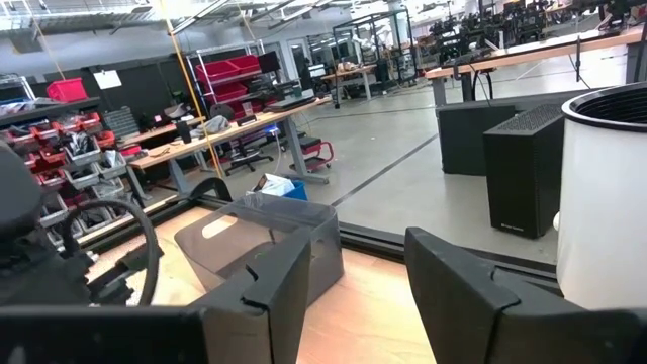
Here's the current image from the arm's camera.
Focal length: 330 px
How much does the wrist need to advance for the fingertips to be even with the bin @ 235,234?
=> approximately 331 millimeters
Lateral shift needed to align the end effector with the bin @ 235,234?
=> left 145 millimeters
what in-plane offset gets the end effector aligned with the white cylinder @ 603,205 in the wrist cam view
=> right 95 millimeters, up 5 millimeters
How far in front of the tool tip does the white cylinder @ 603,205 sit along the gripper's pointing direction, ignoring sideways offset?
=> approximately 17 millimeters
